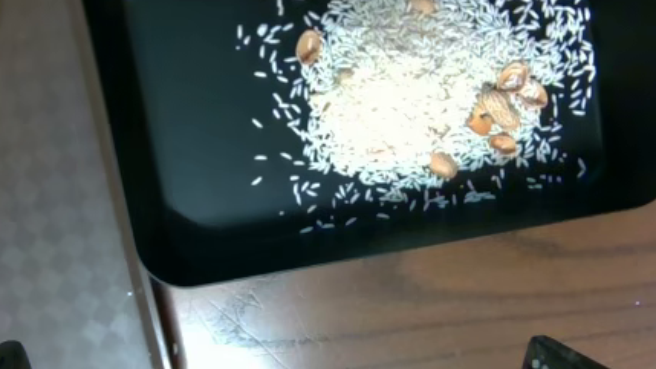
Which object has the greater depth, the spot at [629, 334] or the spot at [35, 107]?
the spot at [629, 334]
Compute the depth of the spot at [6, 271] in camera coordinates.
around 265 mm
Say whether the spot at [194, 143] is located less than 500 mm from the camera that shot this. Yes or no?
yes
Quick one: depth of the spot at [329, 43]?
around 274 mm
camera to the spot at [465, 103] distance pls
around 286 mm
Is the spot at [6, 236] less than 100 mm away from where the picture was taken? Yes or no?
no
